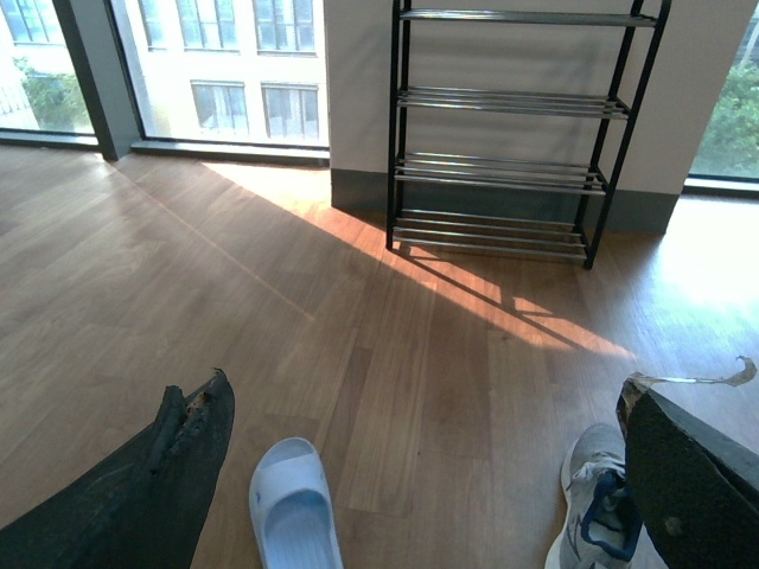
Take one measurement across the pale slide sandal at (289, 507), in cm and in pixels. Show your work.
Physical size: about 9.7 cm
Edges: (251, 515), (330, 500)
Apparent size = sqrt((330 - 251)^2 + (515 - 500)^2) = 80 px
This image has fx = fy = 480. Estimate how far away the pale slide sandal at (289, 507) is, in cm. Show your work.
Depth = focal length * physical size / apparent size = 480 * 9.7 / 80 = 58.2 cm
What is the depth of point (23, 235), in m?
1.20
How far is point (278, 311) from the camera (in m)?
0.94
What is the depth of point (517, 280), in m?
1.04
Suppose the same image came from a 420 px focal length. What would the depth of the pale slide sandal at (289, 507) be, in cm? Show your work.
Depth = focal length * physical size / apparent size = 420 * 9.7 / 80 = 50.9 cm
